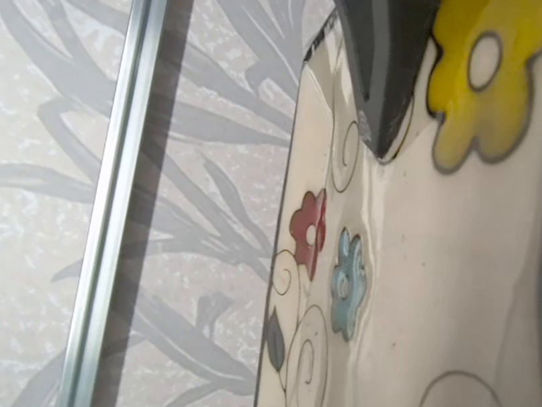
Work out how far the spot at pixel [132, 232] is from the spot at pixel [103, 53].
(a) 33.6 cm
(b) 17.0 cm
(c) 8.6 cm
(d) 66.4 cm
b

What's the distance from my viewpoint to the spot at pixel [10, 39]?
(a) 48.2 cm
(b) 24.7 cm
a

Give me the difference in range between the spot at pixel [229, 245] and the spot at pixel [70, 391], the first being farther.
(a) 13.3 cm
(b) 4.8 cm
(c) 8.0 cm
(d) 2.9 cm
c

